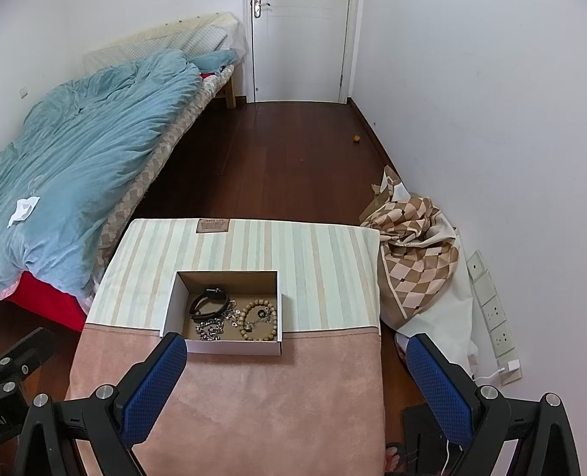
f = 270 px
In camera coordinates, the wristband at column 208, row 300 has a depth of 45.3 centimeters.
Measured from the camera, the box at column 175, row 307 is 39.6 centimeters away.
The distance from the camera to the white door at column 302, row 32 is 175.0 centimeters.
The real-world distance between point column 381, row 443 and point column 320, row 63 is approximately 252.3 centimeters.
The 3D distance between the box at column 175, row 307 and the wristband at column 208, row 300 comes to 7.0 centimeters.
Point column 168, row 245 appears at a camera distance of 53.9 centimeters.
